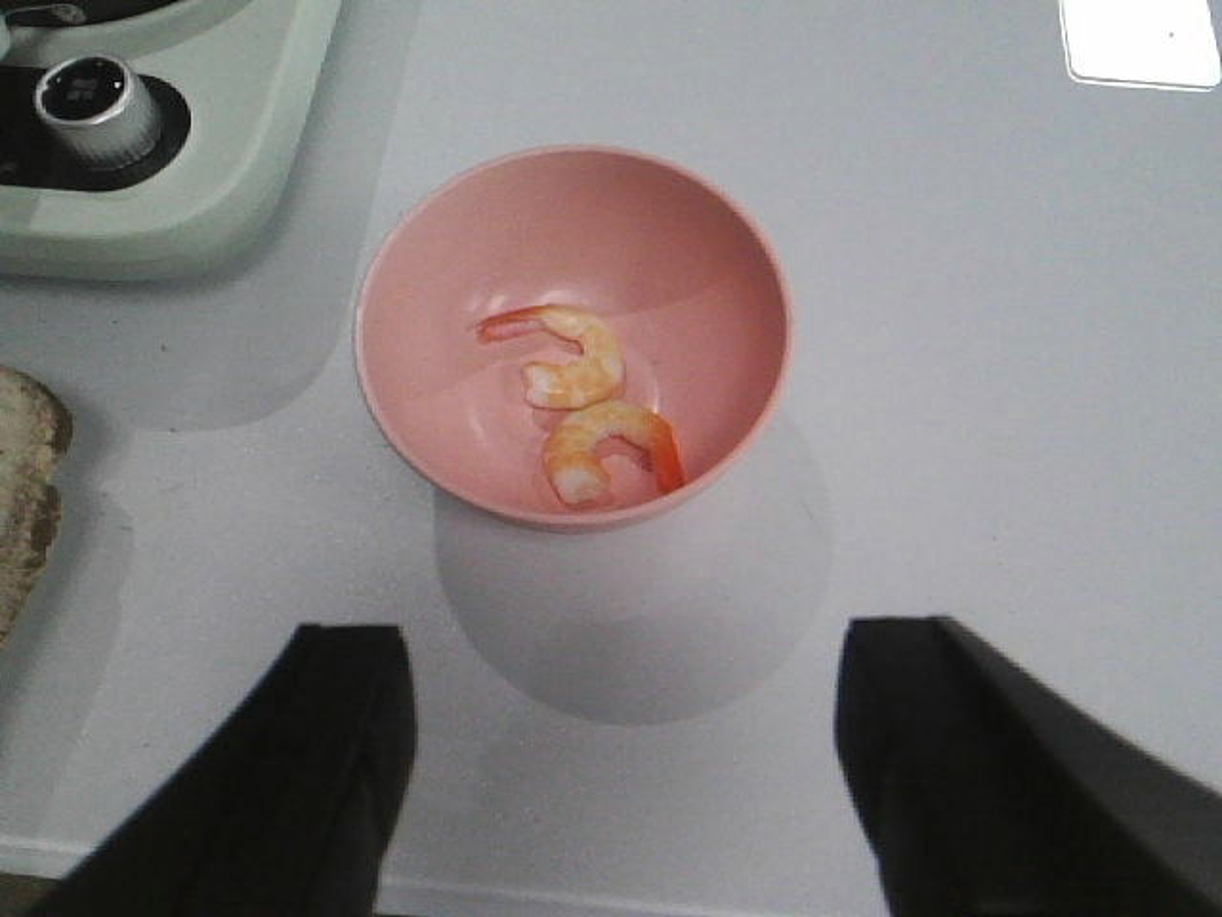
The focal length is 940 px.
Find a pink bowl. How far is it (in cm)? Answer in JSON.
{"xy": [617, 234], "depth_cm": 33.2}
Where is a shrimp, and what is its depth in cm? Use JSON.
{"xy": [587, 381], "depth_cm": 33.3}
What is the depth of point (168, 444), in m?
0.34
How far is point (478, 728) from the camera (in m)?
0.30
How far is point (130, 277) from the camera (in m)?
0.33
